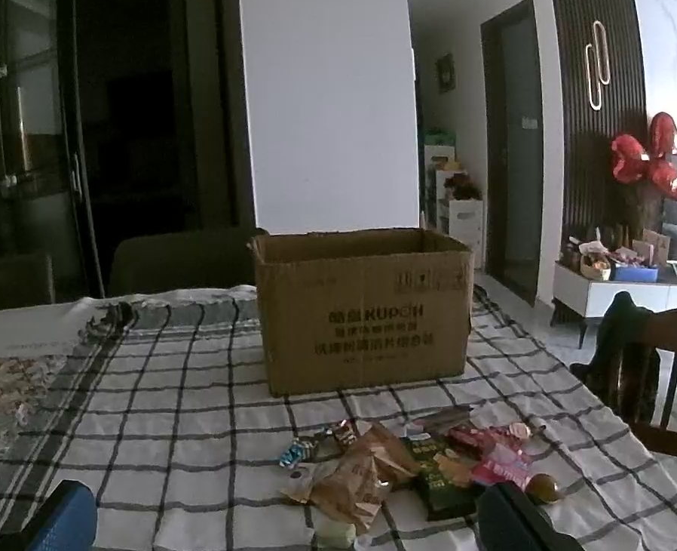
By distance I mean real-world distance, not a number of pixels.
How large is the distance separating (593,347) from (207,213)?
2.06 metres

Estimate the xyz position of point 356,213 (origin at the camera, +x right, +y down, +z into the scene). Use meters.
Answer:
(0.066, -0.225, 1.673)

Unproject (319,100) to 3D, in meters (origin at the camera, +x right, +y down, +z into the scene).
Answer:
(-0.055, -0.621, 1.558)

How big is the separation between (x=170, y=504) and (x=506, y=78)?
3638mm

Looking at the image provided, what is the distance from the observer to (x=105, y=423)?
17.14 inches

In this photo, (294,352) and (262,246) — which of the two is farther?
(262,246)

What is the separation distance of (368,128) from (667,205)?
2166 mm

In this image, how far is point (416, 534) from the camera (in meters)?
0.29

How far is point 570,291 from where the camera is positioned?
2.39 m

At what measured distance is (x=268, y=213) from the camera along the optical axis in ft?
5.38

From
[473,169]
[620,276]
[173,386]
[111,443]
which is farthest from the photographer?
[473,169]

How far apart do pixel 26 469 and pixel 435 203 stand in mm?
3974

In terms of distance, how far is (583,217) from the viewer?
252.1 cm

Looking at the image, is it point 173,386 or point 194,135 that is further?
point 194,135

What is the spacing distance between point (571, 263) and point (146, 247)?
2.26 metres

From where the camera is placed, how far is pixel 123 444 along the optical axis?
0.40 m

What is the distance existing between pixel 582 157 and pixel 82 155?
257.9 cm

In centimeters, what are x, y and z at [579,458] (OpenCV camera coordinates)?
(22.8, 15.7, 36.3)

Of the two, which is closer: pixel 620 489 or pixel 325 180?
pixel 620 489

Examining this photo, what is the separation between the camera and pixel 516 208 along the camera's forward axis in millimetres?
3298

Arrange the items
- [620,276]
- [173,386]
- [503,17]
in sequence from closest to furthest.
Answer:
[173,386]
[620,276]
[503,17]

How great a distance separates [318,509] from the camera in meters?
0.32

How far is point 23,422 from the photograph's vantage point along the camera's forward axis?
42.6 cm
